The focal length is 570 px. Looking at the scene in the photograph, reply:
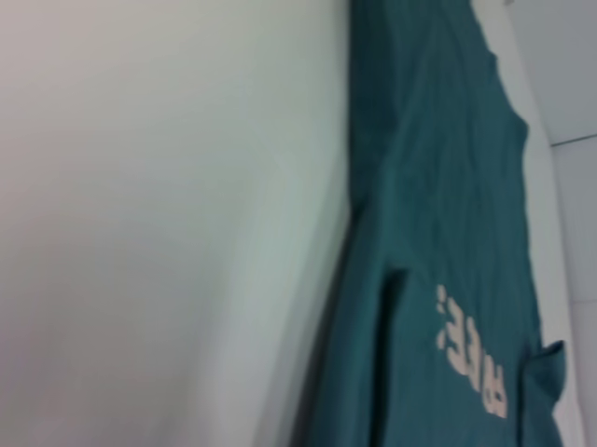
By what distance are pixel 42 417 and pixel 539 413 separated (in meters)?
0.576

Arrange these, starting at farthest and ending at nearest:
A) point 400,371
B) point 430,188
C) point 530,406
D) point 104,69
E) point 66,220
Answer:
1. point 530,406
2. point 430,188
3. point 400,371
4. point 104,69
5. point 66,220

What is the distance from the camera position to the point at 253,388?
0.687ft

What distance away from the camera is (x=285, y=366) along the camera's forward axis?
0.755 ft

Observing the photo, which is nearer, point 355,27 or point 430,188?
point 355,27

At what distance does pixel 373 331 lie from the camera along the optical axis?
286 mm

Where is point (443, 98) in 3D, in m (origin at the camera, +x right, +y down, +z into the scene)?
(0.139, -0.120, 0.528)

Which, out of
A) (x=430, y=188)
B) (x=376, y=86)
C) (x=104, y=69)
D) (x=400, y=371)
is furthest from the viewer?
(x=430, y=188)

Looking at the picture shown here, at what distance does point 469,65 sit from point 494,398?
37.1cm

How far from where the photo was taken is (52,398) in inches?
5.54

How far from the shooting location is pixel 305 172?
275 millimetres

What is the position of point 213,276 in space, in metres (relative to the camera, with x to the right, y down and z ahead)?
(-0.028, 0.017, 0.201)

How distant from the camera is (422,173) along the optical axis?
42.7cm

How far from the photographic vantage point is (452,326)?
1.401 ft

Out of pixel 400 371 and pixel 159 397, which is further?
pixel 400 371

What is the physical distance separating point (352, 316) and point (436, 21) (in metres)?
0.390

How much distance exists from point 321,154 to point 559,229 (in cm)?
99.0

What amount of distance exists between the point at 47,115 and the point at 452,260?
1.193ft

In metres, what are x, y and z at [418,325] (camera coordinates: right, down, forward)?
(0.072, 0.056, 0.327)

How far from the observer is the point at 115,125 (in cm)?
17.4

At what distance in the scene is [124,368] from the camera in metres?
0.160

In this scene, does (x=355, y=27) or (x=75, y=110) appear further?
(x=355, y=27)

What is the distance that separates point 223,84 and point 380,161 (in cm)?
12.7
